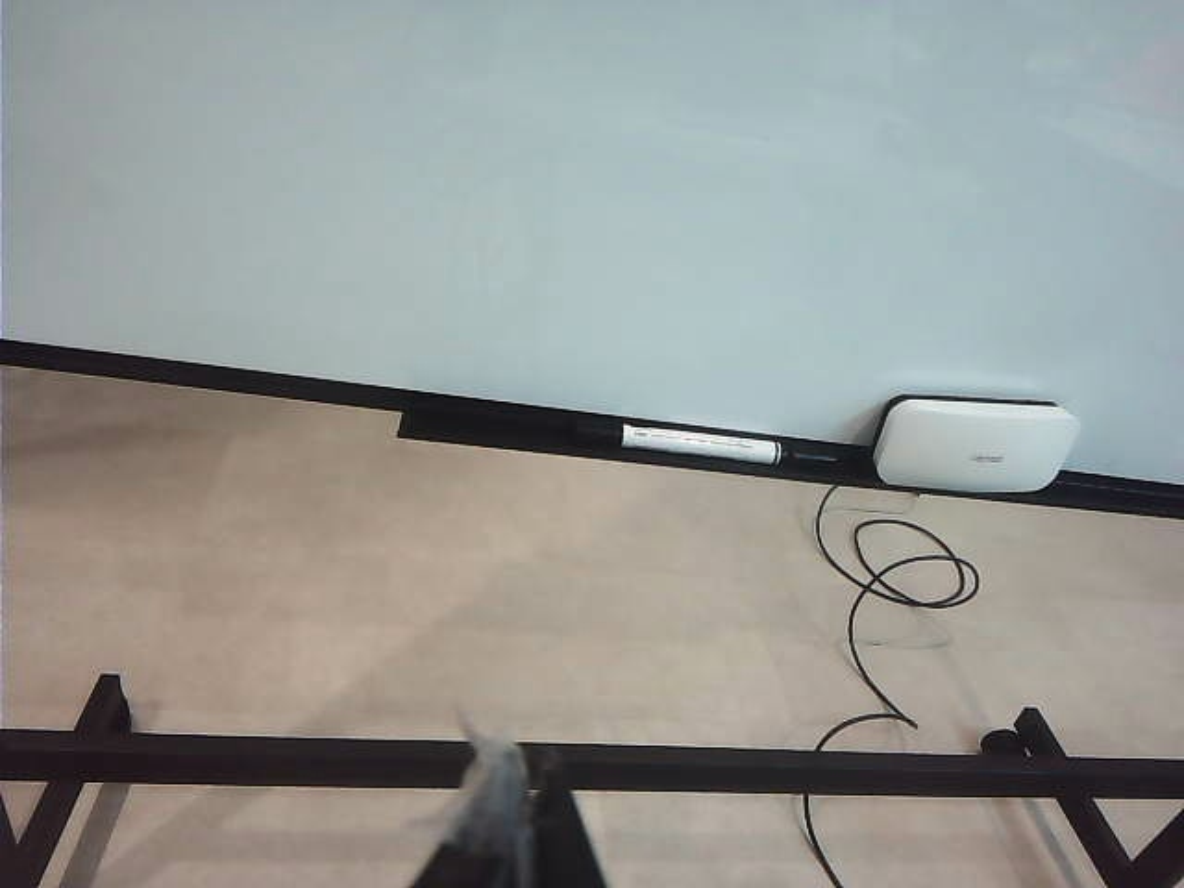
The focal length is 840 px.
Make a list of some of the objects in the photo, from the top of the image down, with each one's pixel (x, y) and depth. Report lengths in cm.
- whiteboard: [785, 217]; 48.0 cm
- black metal frame: [433, 417]; 51.7 cm
- white marker: [657, 439]; 53.9 cm
- white router: [937, 443]; 54.6 cm
- black metal frame: [1025, 761]; 84.3 cm

